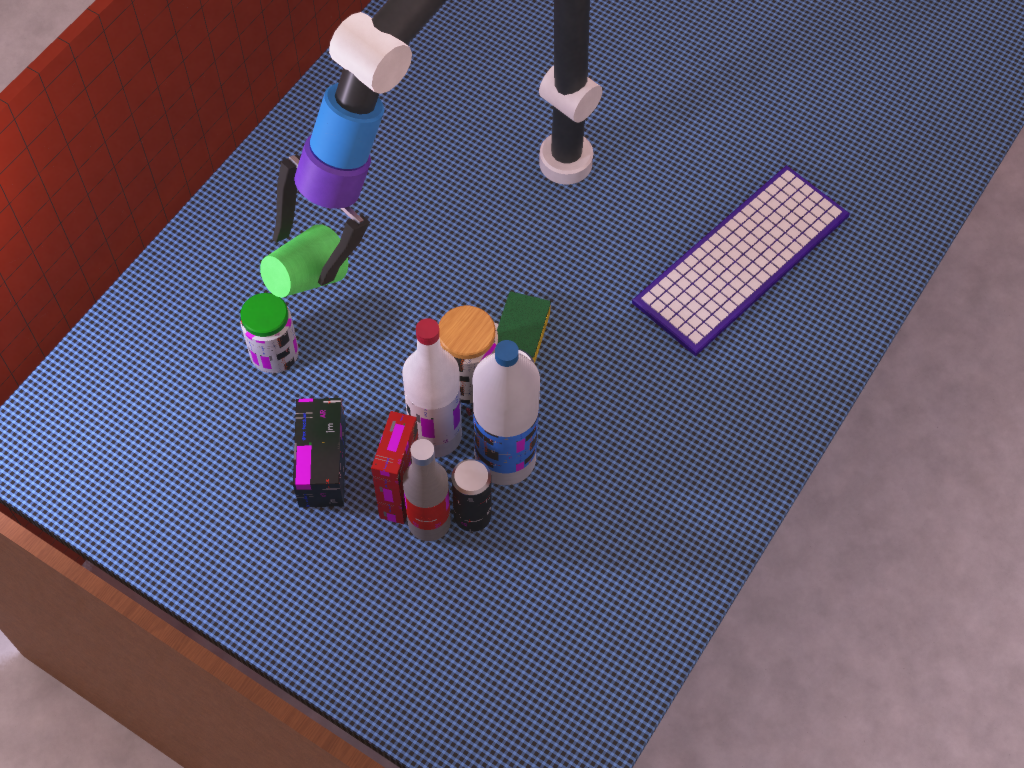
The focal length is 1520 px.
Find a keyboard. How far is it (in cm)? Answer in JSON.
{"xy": [740, 260], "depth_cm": 232.6}
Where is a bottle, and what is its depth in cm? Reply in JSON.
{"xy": [426, 493], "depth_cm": 199.0}
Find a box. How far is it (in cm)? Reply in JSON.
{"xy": [393, 465], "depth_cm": 199.1}
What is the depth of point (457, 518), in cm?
210.6
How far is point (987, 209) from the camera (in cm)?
318.5
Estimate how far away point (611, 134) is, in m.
2.46
